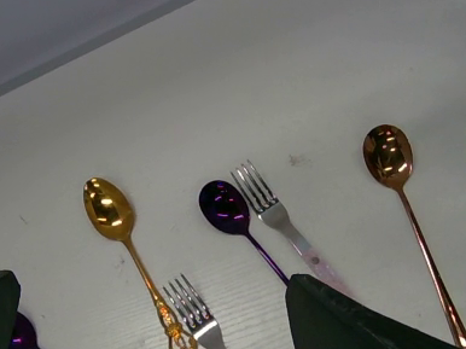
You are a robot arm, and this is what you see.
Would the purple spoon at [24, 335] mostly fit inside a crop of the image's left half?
yes
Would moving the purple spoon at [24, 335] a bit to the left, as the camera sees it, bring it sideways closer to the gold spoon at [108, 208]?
no
